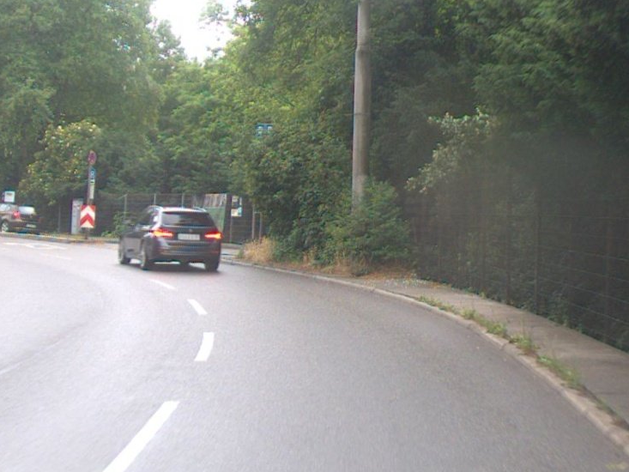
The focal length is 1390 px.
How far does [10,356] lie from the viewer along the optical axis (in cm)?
1404

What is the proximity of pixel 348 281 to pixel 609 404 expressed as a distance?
1738 cm

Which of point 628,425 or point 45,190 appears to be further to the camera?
point 45,190

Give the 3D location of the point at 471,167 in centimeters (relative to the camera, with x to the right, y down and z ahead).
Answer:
(297, -123, 2610)

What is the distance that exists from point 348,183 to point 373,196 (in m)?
1.61

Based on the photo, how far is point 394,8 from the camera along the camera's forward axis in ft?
109

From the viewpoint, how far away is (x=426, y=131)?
1183 inches

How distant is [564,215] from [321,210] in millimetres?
16339

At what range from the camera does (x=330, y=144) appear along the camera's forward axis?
102 feet

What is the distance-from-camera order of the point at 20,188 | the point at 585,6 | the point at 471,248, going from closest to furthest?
the point at 585,6, the point at 471,248, the point at 20,188

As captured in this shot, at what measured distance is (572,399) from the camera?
11.2 m

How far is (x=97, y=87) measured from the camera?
71869 mm

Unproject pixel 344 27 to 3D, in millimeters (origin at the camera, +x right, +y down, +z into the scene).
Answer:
(738, -4898, 34143)

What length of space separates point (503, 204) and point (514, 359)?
738cm

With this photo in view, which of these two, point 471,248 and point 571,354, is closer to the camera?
point 571,354

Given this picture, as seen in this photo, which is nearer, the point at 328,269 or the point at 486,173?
the point at 486,173

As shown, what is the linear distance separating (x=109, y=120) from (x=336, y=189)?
1889 inches

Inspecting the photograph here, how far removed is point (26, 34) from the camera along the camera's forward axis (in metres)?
72.9

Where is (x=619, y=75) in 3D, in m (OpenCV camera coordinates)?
(2.86, -1.44, 12.83)

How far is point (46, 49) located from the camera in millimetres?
71363

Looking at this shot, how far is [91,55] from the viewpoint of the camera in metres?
70.5

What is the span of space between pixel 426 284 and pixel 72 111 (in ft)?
188

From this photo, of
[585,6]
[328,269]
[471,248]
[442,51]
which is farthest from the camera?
[442,51]
